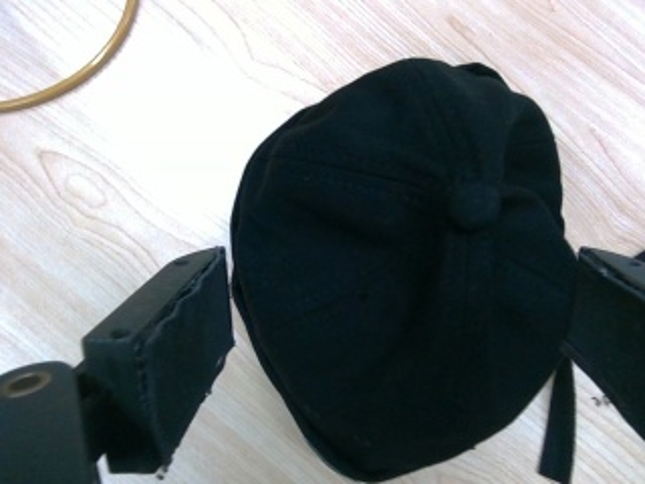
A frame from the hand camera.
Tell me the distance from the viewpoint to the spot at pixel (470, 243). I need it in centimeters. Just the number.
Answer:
13.5
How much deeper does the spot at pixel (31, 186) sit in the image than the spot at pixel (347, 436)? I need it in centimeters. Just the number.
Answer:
7.3
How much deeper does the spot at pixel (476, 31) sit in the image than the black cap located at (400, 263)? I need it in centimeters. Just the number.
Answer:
11.5
